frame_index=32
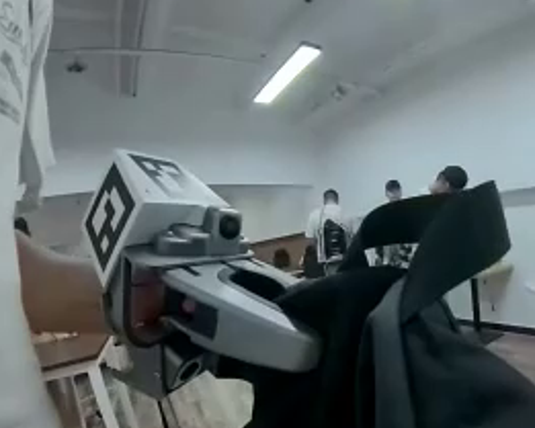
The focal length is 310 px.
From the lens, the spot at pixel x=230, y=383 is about 2.8 metres away.
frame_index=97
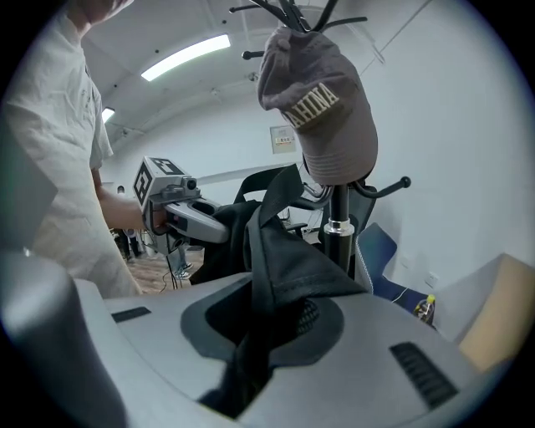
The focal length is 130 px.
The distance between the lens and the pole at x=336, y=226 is 0.2 metres.
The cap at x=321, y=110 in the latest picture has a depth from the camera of 0.1 metres.
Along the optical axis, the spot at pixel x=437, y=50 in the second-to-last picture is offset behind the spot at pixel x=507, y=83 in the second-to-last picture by 0.7 metres.
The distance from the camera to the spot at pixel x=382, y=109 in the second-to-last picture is 4.0 metres.
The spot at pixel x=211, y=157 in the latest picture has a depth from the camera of 2.5 metres.
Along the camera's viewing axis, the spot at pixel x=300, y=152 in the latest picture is 2.4 metres out.
